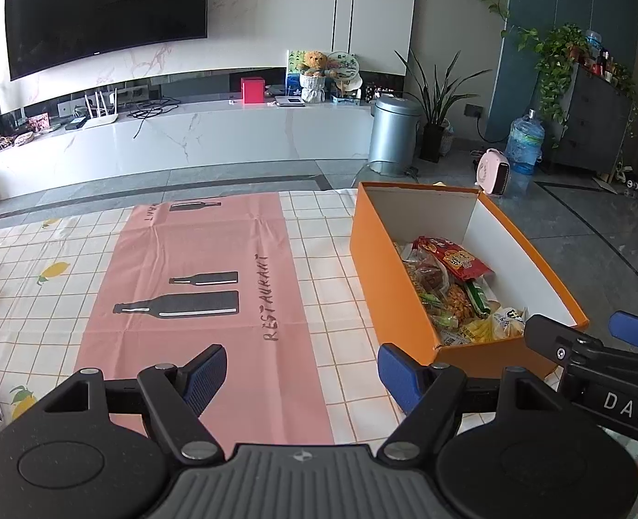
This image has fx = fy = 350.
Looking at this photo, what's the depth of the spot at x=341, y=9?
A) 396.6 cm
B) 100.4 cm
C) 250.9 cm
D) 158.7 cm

D

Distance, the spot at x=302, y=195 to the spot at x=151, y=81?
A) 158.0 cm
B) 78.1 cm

A

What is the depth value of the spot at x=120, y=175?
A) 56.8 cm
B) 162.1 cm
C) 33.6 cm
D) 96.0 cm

B

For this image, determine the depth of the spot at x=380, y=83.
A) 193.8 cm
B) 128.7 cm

A

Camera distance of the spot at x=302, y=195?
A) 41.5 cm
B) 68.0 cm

B

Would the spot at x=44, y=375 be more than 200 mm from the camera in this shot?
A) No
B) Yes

B

